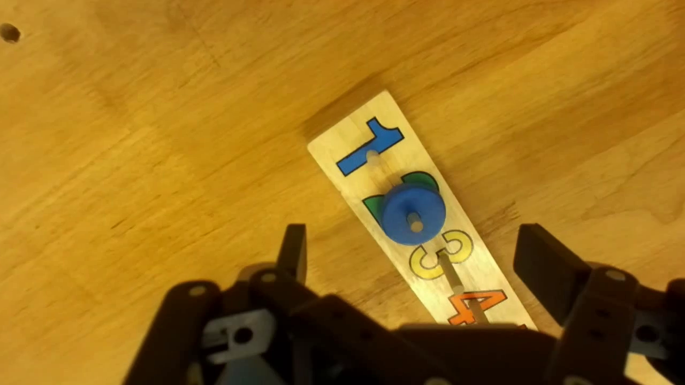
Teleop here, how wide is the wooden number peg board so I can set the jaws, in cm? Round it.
About 5 centimetres, judging by the image.
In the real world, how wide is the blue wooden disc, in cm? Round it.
The blue wooden disc: about 4 centimetres.
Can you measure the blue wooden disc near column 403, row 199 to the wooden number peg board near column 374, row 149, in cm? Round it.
Roughly 3 centimetres in a straight line.
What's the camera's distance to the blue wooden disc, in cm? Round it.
About 22 centimetres from the camera.
